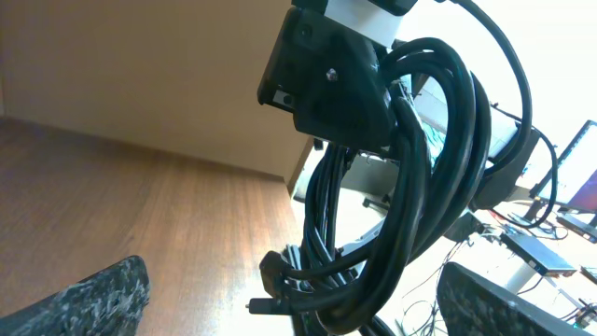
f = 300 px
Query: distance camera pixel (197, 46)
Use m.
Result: Maybe 0.785 m.
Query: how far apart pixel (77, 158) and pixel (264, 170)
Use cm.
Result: Around 50.4 cm, point to point.
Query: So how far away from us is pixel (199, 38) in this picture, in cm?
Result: Looks like 77.8 cm.
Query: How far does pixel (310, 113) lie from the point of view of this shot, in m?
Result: I'd estimate 0.188 m.
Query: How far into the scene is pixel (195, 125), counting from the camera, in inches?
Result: Around 34.9 in.
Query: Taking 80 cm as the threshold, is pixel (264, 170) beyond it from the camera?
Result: Yes.
